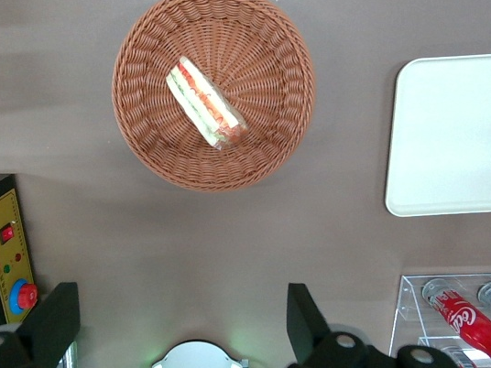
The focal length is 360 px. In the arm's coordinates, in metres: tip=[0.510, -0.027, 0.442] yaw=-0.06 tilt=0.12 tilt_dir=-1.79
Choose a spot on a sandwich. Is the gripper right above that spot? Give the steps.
Sandwich: at (205, 102)
Where the gripper would land: (208, 132)
Gap right in the image ~ 0.000 m
Gap up in the image ~ 0.057 m
Image right, in the arm's axes = (cos(yaw), sin(yaw)) = (cos(-0.06), sin(-0.06)) = (0.998, -0.060)
Image up, in the arm's axes = (-sin(yaw), cos(yaw)) = (0.060, 0.998)
Move = gap right * image right + gap up * image up = 0.000 * (0.998, -0.060) + 0.057 * (0.060, 0.998) = (0.003, 0.057) m
New position = tip + move = (0.510, -0.027) + (0.003, 0.057) = (0.513, 0.030) m
Length of the move = sqrt(0.003**2 + 0.057**2) = 0.057 m
Lined up (within 0.02 m)? 0.057 >= 0.02, so no
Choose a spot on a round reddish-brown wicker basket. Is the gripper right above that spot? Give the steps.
Round reddish-brown wicker basket: at (146, 124)
Where the gripper would land: (208, 132)
Gap right in the image ~ -0.098 m
Gap up in the image ~ 0.016 m
Image right, in the arm's axes = (cos(yaw), sin(yaw)) = (cos(-0.06), sin(-0.06)) = (0.998, -0.060)
Image up, in the arm's axes = (-sin(yaw), cos(yaw)) = (0.060, 0.998)
Move = gap right * image right + gap up * image up = -0.098 * (0.998, -0.060) + 0.016 * (0.060, 0.998) = (-0.097, 0.022) m
New position = tip + move = (0.510, -0.027) + (-0.097, 0.022) = (0.413, -0.005) m
Length of the move = sqrt((-0.097)**2 + 0.022**2) = 0.099 m
Lined up (within 0.02 m)? 0.099 >= 0.02, so no
